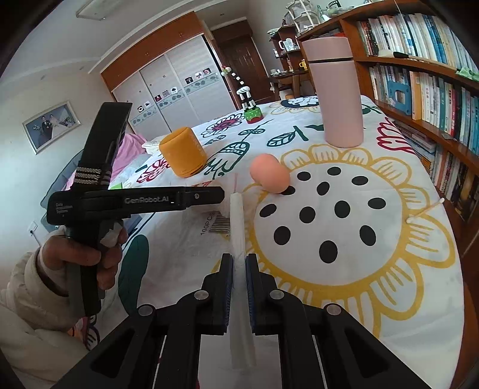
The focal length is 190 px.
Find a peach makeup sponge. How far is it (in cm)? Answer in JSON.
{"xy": [269, 174], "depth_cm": 19.7}
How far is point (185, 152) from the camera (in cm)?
29.9
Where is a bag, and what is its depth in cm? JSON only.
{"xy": [215, 223], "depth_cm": 21.4}
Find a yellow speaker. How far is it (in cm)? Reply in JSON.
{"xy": [183, 156], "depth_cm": 30.1}
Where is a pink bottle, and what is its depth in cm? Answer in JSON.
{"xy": [335, 93], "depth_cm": 17.4}
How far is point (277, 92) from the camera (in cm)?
231.3
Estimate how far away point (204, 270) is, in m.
0.174
